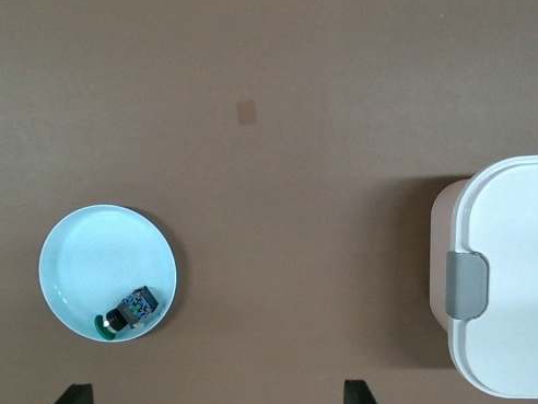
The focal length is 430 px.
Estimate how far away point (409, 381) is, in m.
0.573
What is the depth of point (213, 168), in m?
0.553
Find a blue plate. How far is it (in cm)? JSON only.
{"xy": [105, 251], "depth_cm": 57.0}
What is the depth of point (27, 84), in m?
0.552
